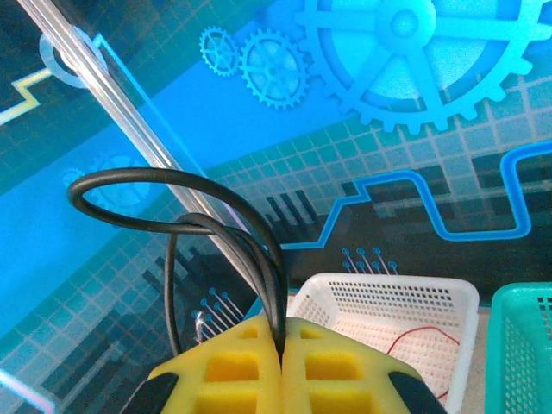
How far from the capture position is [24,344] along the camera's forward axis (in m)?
0.60

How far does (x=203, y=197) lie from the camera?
852 millimetres

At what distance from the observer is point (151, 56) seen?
636 millimetres

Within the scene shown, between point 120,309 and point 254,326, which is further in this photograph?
point 120,309

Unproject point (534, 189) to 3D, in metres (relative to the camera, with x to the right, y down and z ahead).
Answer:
(0.339, -0.028, 0.440)

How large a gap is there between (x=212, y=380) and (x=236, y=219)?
0.79m

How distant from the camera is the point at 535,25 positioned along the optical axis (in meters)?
0.34

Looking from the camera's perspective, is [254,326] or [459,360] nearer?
[254,326]

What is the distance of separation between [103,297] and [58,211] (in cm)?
19.8

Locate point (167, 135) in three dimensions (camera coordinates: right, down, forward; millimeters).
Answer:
(-252, -172, 775)

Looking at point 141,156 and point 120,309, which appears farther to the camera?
point 141,156

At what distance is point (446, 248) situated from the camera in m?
0.58

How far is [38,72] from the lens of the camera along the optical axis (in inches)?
26.06

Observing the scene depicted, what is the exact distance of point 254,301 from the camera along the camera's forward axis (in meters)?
0.99

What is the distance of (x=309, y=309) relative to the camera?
72.6cm

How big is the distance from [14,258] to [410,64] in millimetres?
724

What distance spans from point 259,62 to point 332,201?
279 millimetres
